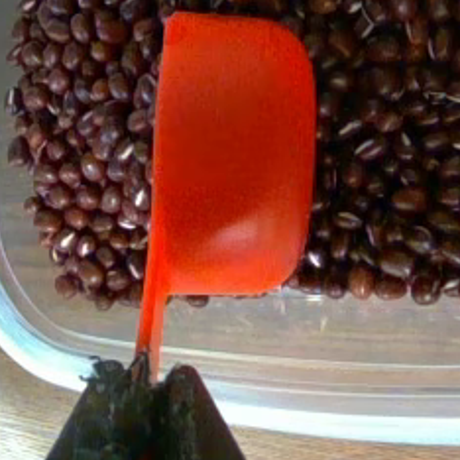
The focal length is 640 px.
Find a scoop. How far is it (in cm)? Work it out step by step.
Position in the image: (234, 97)
Edge pixels: (154, 194), (309, 206)
Size in pixels = √((309 − 154)² + (206 − 194)²) = 155 px
True size ≈ 2.8 cm
Depth = focal length × true size ÷ size in pixels = 640 × 2.8 ÷ 155 = 11.6 cm
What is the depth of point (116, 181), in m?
0.163
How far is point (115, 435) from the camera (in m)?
0.070
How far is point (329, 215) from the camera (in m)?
0.148
